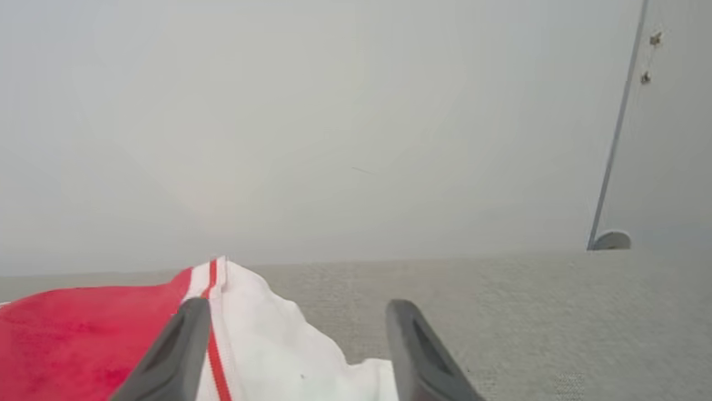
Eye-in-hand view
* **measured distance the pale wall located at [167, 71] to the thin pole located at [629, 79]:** 43.7 cm
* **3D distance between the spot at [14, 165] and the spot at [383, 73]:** 40.3 cm
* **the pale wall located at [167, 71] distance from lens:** 42.2 cm
